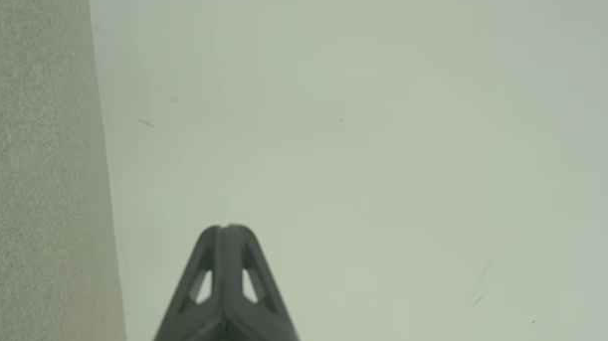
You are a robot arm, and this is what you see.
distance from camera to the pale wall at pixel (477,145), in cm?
about 62.1 centimetres
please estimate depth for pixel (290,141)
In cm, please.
about 59.1 centimetres
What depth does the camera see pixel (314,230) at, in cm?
about 66.7 centimetres
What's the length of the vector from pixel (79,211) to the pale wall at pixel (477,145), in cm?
about 48.1 centimetres
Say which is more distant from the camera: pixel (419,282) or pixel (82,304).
pixel (419,282)
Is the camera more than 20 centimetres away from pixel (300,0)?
yep
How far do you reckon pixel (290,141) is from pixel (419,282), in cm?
about 30.4 centimetres
